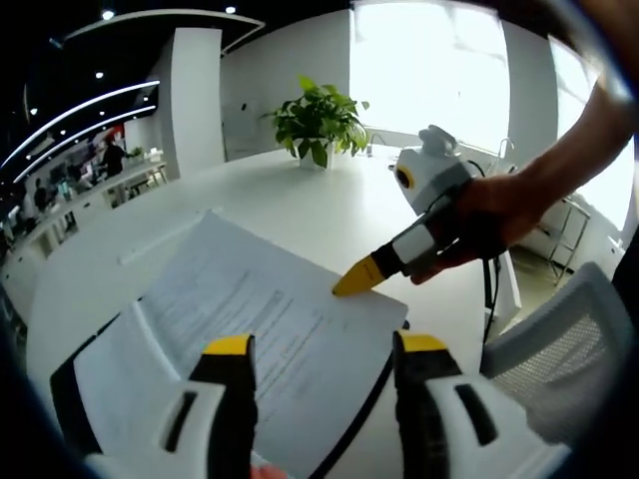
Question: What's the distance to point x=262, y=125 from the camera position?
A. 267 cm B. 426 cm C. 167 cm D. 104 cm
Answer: A

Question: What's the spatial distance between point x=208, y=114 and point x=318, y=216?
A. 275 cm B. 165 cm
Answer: A

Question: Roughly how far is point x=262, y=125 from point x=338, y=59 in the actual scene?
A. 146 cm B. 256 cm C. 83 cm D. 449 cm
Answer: A

